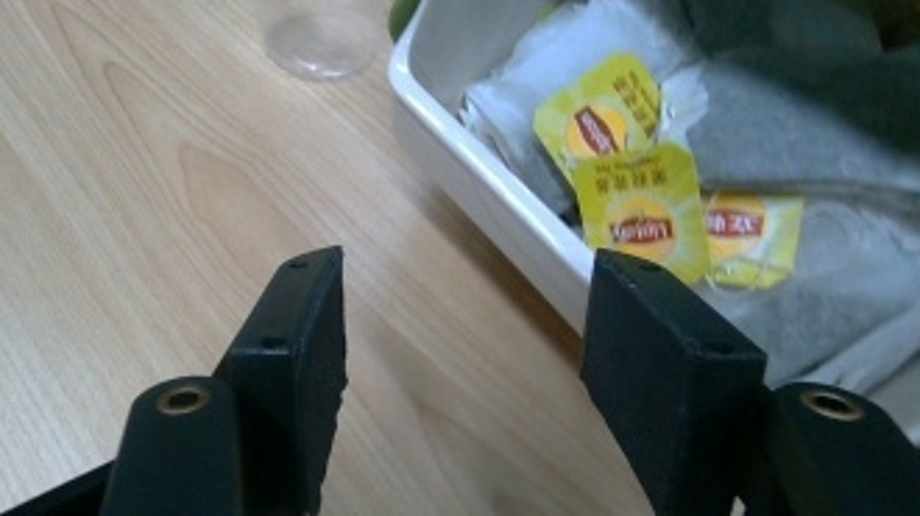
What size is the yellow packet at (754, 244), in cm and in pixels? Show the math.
Physical size ≈ 2.0 cm
Edge pixels: (754, 196), (754, 285)
Size in the image = 285 − 196 = 89 px
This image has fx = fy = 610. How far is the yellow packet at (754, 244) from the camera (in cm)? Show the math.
Depth = focal length × physical size ÷ size in the image = 610 × 2.0 ÷ 89 = 13.7 cm
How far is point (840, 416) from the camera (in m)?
0.06
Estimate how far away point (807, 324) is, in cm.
13.2
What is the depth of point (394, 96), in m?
0.15
